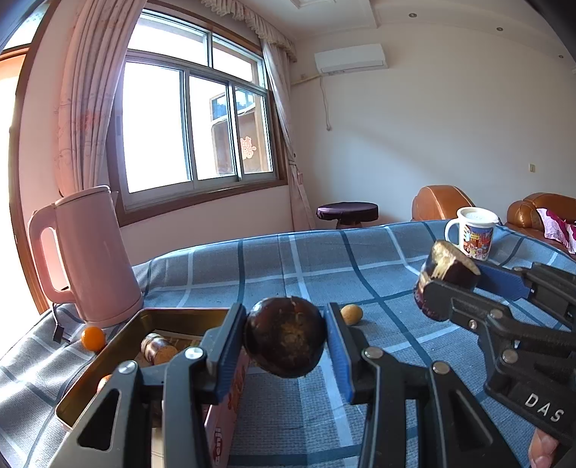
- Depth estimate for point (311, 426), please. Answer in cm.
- about 13.4 cm
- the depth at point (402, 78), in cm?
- about 188.4 cm
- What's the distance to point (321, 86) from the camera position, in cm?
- about 228.7 cm
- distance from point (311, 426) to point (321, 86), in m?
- about 2.887 m
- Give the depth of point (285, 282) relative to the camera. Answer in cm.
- about 39.2 cm
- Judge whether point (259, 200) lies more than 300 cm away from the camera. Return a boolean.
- false
